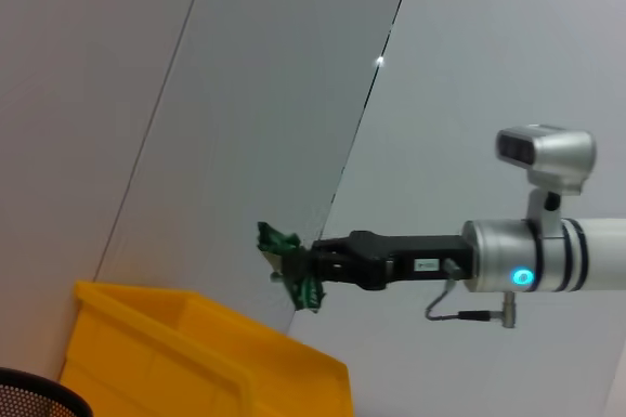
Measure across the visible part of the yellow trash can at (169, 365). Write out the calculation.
True size ≈ 21.9 cm
Endpoints: (64, 365), (343, 365)
Size in pixels = 343 - 64 = 279 px
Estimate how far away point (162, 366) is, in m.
0.469
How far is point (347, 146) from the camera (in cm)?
89.9
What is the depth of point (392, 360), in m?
0.848
